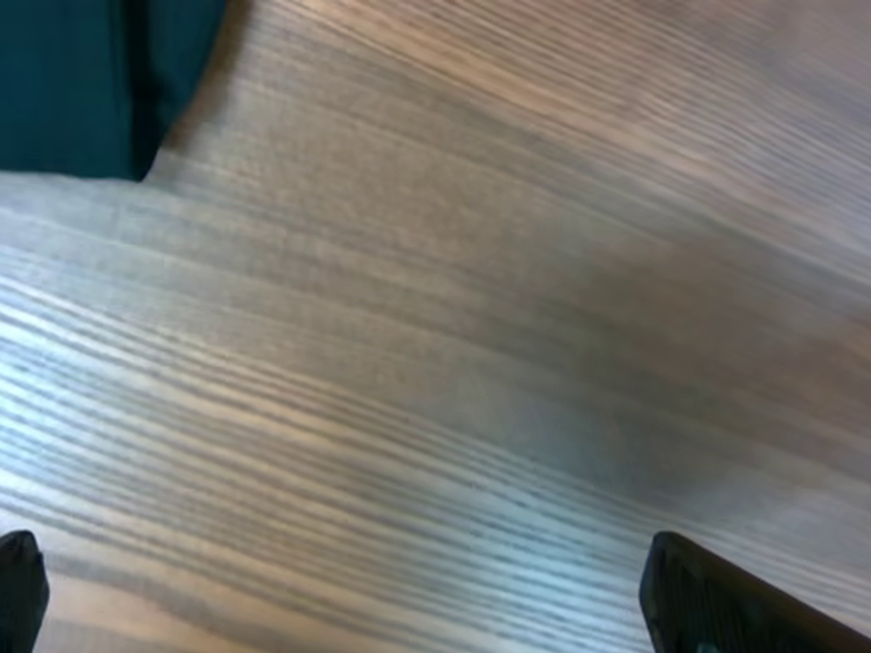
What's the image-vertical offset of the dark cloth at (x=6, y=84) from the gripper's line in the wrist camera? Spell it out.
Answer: Up by six centimetres.
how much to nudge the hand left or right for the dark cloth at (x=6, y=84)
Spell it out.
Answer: Left by ten centimetres.
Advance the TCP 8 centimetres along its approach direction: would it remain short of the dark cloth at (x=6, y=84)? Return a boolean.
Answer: True
